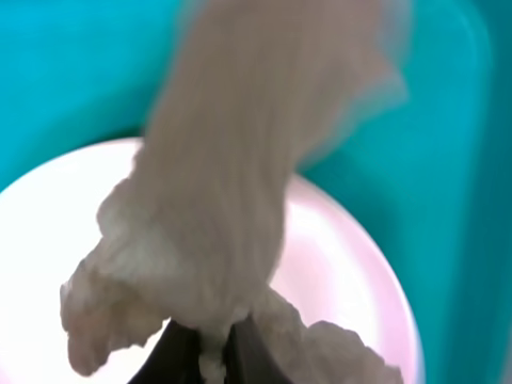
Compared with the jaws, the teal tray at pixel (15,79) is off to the left.
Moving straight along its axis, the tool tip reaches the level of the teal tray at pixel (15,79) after 2.7 in.
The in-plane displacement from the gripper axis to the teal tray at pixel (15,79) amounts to 3.0 in left and 2.2 in up.
